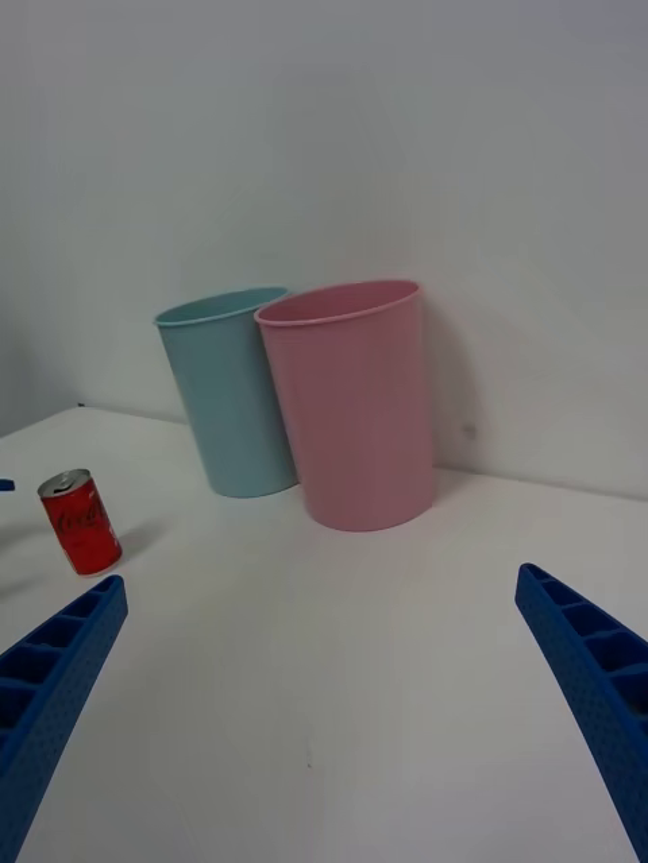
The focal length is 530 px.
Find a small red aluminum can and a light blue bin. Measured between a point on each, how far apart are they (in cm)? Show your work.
Small red aluminum can: pixel (78, 523), depth ≈ 53.6 cm
Light blue bin: pixel (230, 391), depth ≈ 58.5 cm
Difference across the image ≈ 20.1 cm
Depth difference = 58.5 - 53.6 = 4.9 cm
Straight-line distance = √(difference across the image² + depth difference²) = √(20.1² + 4.9²) = 20.7 cm
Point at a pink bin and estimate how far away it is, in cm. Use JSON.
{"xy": [354, 405], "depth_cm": 48.0}
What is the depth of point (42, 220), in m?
0.902
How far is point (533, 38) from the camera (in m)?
0.405
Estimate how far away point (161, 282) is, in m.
0.795
